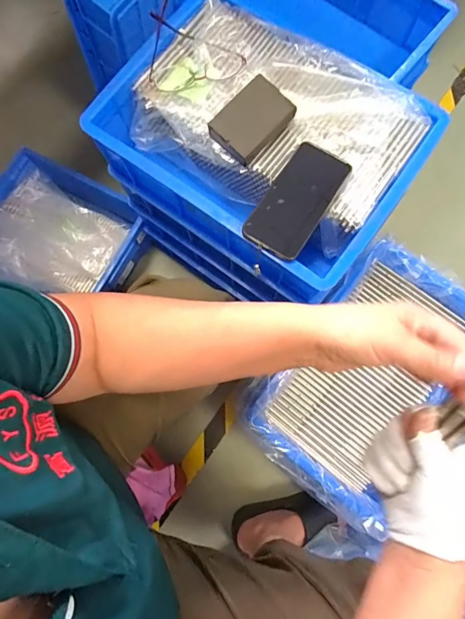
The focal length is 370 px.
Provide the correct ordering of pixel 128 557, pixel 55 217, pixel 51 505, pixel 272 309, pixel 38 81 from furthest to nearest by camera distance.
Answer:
pixel 38 81
pixel 55 217
pixel 272 309
pixel 128 557
pixel 51 505

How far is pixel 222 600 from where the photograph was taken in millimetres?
399

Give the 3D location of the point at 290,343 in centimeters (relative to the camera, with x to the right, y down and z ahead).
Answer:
(4.6, 2.7, 29.1)

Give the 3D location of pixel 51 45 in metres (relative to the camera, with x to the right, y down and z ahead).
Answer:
(-0.524, -0.764, 1.056)

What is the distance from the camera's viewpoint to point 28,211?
75.3 cm

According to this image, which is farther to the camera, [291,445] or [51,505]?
[291,445]

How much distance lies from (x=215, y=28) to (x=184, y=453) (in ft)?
2.514

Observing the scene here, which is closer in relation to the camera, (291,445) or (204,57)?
(204,57)

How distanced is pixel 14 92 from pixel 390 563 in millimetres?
1332

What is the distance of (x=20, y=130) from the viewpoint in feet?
3.532

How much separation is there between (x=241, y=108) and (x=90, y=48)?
15.26 inches

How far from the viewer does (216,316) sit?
306 mm

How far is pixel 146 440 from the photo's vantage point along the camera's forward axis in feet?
1.485

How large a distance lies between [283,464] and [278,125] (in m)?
0.530

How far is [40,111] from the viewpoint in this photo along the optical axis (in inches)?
41.48

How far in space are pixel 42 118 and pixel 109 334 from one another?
105.3 cm

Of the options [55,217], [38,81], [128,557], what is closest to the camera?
[128,557]

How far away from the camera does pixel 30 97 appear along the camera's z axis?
40.97 inches

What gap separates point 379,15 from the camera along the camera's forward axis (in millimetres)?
730

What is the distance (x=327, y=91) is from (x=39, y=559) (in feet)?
1.907

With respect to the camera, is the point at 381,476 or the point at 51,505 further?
the point at 381,476

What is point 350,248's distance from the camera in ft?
1.479

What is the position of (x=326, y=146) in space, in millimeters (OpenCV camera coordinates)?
(127, -220, 494)
